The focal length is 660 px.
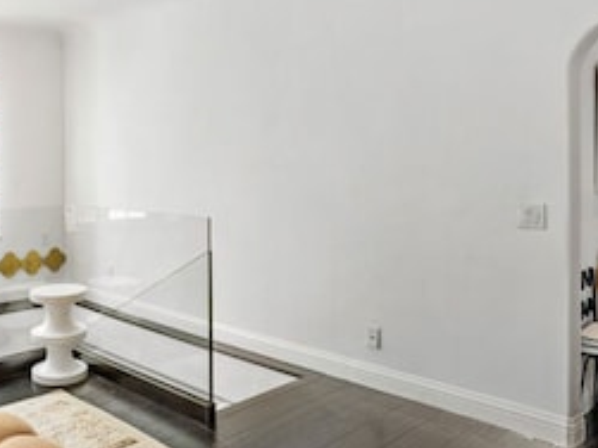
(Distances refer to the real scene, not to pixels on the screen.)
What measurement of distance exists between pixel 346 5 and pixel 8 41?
3.39 metres

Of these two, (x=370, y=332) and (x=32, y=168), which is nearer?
(x=370, y=332)

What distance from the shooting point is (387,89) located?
13.6 feet

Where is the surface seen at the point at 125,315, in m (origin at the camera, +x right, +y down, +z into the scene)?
(-1.16, 0.60, 4.29)

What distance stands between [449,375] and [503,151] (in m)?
1.28

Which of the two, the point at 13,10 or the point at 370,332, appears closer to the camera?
the point at 370,332

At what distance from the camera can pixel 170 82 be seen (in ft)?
17.4

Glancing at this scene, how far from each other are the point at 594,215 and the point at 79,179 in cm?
428

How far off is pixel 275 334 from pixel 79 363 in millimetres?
1373

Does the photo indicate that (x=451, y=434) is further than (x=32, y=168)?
No

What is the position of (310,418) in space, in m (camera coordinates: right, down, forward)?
(0.02, 1.04, 3.84)

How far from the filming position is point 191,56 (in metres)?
5.13

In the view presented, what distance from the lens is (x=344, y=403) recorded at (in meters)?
4.08

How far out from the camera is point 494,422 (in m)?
3.92

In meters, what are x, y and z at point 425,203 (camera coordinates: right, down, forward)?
(0.68, -0.13, 4.08)

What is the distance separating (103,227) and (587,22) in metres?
3.11

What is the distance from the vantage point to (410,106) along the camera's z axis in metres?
4.07

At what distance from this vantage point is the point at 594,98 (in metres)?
4.06

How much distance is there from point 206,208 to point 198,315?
1.27m

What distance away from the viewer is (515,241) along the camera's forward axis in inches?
150

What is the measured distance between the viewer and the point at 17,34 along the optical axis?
5816 millimetres
